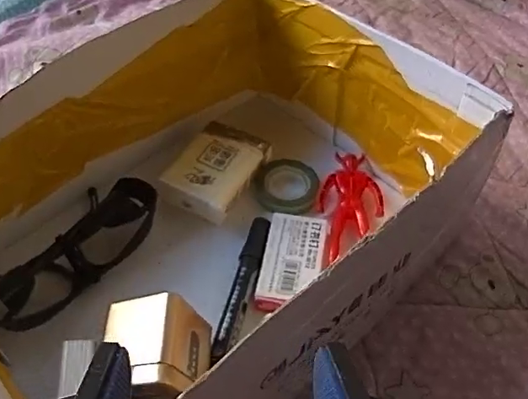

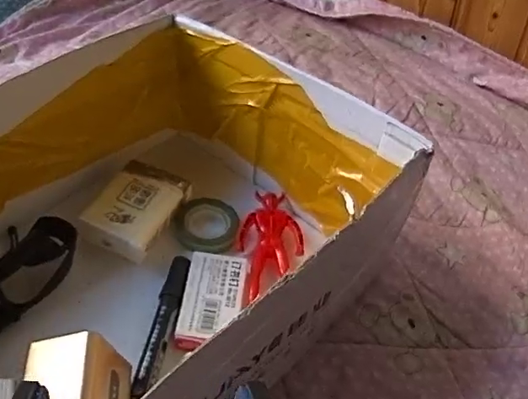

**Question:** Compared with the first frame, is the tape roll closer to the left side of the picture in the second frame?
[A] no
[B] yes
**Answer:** [B] yes

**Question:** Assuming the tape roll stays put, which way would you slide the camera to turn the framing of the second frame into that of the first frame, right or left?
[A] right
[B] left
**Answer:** [B] left

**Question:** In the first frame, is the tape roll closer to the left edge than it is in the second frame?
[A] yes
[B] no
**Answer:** [B] no

